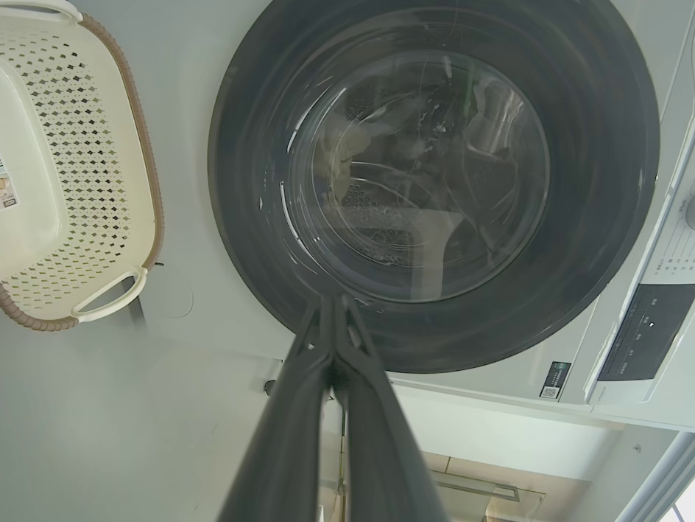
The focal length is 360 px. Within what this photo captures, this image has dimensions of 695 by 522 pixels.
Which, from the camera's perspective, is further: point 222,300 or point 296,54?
point 222,300

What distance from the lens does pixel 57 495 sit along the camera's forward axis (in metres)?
0.514

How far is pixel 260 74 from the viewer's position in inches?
14.33

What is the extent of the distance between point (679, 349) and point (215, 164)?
23.42 inches

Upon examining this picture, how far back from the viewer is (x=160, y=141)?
436 millimetres

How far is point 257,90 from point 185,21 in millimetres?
122

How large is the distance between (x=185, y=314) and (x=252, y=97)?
345 millimetres

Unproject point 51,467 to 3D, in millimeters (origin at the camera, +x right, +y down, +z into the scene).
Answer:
(-441, 308, 501)

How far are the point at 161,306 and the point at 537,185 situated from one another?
0.545 metres

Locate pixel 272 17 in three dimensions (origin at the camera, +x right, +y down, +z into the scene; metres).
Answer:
(-0.073, -0.239, 0.340)

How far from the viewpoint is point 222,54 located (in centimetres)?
38.9

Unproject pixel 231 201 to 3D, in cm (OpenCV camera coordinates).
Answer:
(-13.7, -7.0, 41.8)

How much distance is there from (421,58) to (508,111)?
0.362ft

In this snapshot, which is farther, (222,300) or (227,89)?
(222,300)

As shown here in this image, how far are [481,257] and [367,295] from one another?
0.157 metres

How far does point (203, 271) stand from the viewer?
0.509 meters

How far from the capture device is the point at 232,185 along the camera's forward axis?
0.412m

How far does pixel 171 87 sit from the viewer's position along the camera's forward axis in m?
0.408

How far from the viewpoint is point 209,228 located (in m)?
0.479

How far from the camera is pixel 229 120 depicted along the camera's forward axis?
0.381 meters
